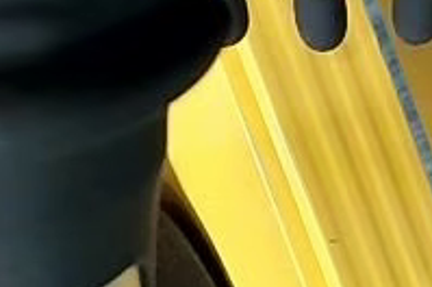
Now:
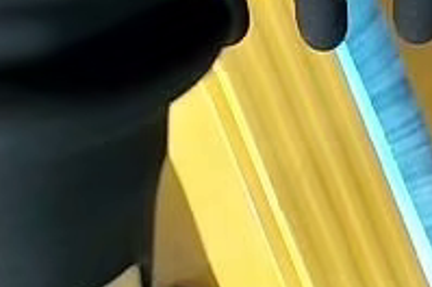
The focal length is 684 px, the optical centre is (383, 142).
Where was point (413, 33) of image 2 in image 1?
on the gripper
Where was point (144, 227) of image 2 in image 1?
on the gripper
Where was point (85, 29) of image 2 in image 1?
on the gripper
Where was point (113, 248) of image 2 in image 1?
on the gripper
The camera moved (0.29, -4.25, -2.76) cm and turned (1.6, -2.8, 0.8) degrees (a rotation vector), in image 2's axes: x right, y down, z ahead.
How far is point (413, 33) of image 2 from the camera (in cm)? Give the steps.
In image 1: it moves with the camera, so can't triangulate
Estimated depth ≈ 17.4 cm
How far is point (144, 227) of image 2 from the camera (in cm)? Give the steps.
In image 1: it moves with the camera, so can't triangulate
Estimated depth ≈ 7.5 cm
